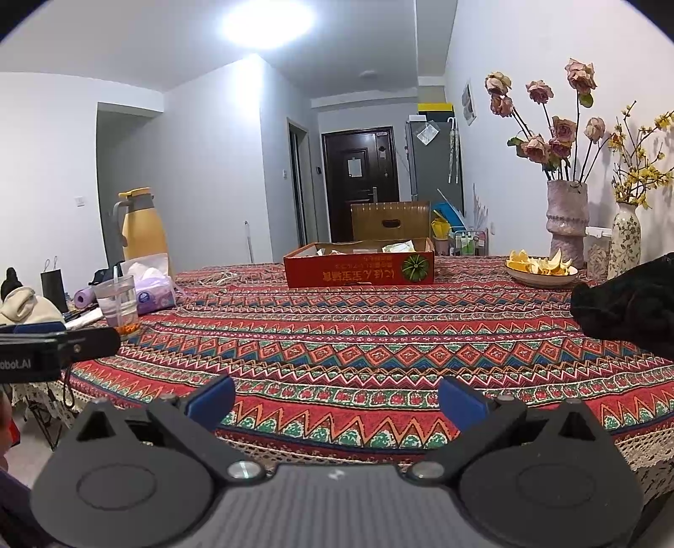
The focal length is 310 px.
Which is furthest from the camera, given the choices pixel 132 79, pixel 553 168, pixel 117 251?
pixel 117 251

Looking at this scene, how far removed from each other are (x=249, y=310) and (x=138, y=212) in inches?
19.23

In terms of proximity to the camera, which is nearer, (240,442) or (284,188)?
(240,442)

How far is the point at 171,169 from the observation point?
306.5 cm

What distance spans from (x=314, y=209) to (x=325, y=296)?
423.0 centimetres

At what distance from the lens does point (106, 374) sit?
35.1cm

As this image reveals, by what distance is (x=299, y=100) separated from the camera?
375.7 cm

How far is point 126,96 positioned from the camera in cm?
227.0

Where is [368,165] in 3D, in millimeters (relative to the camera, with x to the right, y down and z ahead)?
(474, -2249, 4704)

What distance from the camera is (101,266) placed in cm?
234.9

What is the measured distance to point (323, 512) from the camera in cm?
4.4

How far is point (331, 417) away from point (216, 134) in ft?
11.394

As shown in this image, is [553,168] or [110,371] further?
[553,168]

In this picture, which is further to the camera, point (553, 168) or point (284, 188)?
point (284, 188)

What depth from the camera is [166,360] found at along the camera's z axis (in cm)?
39.3

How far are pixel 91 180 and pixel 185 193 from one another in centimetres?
118.8

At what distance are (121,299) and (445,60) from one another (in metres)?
3.778

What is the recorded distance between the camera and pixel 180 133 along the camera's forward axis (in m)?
2.899

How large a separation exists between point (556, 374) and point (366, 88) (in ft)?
16.187

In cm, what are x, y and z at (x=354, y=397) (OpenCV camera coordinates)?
(1.5, 8.9, 28.9)

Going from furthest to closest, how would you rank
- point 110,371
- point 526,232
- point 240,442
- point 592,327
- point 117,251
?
1. point 117,251
2. point 526,232
3. point 110,371
4. point 592,327
5. point 240,442

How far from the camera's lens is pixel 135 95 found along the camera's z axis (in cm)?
237.9

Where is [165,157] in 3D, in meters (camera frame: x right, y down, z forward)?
(-2.070, -1.753, 3.026)
